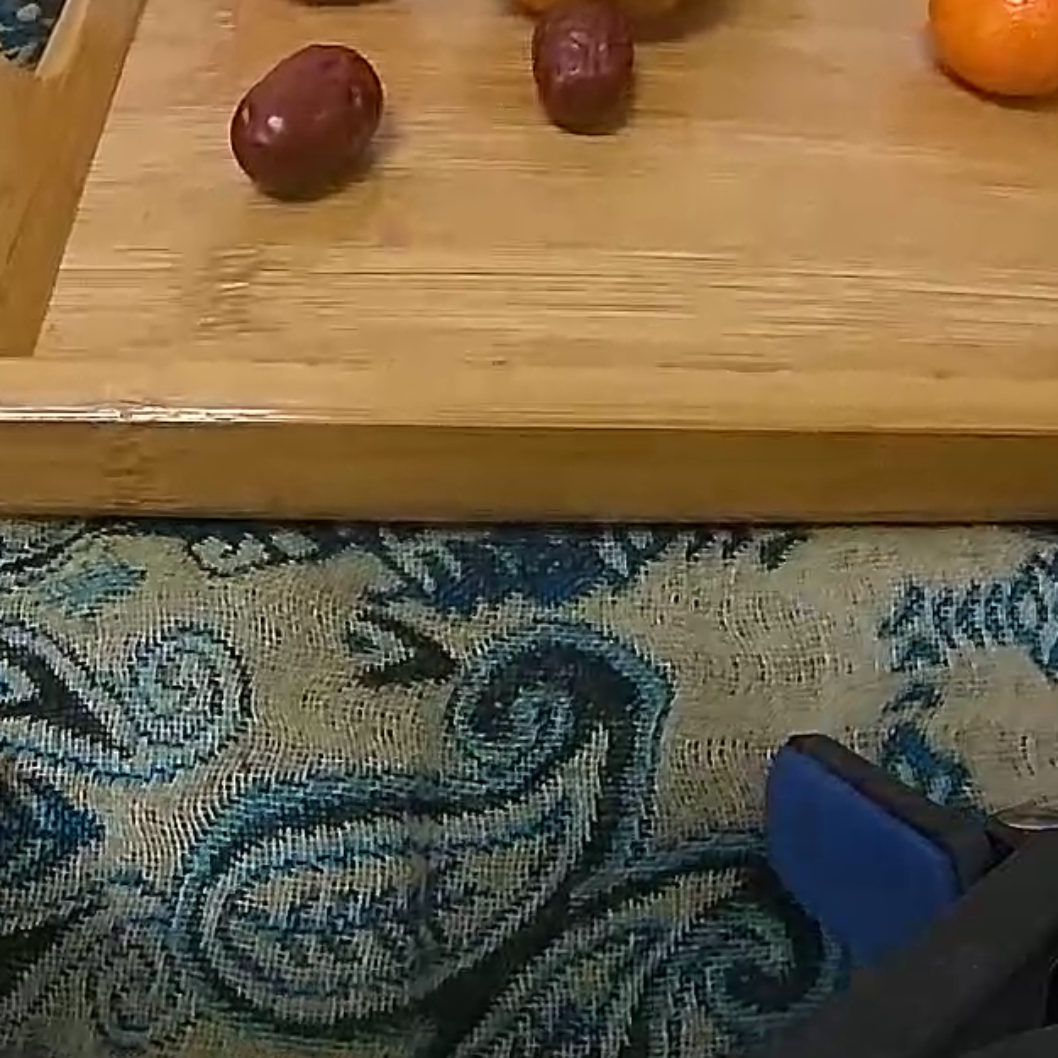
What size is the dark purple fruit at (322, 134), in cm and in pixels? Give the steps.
Actual size ≈ 2.2 cm
Opposite edges: (264, 75), (357, 169)
Size in pixels = √((357 − 264)² + (169 − 75)²) = 132 px
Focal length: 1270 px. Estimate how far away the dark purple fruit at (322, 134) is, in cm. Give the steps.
Depth = focal length × actual size / size in pixels = 1270 × 2.2 / 132 = 21.2 cm
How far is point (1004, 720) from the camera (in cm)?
15.9
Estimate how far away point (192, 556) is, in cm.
17.3
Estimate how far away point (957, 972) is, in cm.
7.1
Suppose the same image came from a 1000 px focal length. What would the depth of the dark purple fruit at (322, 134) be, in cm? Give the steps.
Depth = focal length × actual size / size in pixels = 1000 × 2.2 / 132 = 16.7 cm
